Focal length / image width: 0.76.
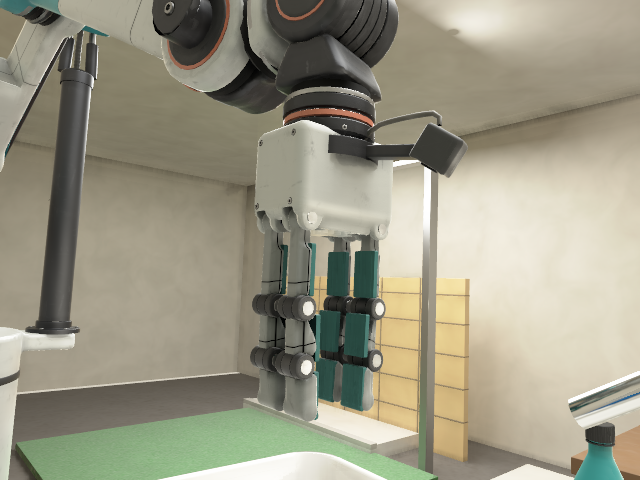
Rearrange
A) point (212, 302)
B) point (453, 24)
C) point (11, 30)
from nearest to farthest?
point (453, 24)
point (11, 30)
point (212, 302)

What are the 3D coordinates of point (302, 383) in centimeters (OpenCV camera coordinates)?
(-1.0, 8.4, 28.7)

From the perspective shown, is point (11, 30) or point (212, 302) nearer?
point (11, 30)

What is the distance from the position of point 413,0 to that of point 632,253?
2.317 metres

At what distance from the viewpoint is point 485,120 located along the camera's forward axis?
410.3 cm

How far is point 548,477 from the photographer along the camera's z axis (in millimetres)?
994

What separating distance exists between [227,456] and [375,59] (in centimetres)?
349.3

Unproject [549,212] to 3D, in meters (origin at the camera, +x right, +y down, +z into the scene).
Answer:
(1.795, -0.215, 3.843)

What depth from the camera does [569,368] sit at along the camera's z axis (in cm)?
362.3

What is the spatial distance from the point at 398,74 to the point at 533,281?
194.0 centimetres

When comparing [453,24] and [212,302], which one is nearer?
[453,24]

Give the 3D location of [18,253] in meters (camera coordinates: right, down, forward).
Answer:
(-3.236, 0.145, 5.275)

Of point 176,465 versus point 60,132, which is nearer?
point 60,132

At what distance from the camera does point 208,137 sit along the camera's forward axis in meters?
4.903

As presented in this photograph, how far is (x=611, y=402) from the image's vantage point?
28.9 cm

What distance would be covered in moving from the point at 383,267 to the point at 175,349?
306.9cm

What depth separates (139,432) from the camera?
3.829 meters

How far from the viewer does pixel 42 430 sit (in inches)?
155.72

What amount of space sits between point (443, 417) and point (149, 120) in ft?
11.682

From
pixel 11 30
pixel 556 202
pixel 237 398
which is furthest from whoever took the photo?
pixel 237 398

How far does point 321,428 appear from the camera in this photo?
12.990ft

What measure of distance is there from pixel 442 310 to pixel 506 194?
114.3cm

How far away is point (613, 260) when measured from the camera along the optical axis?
347.0cm
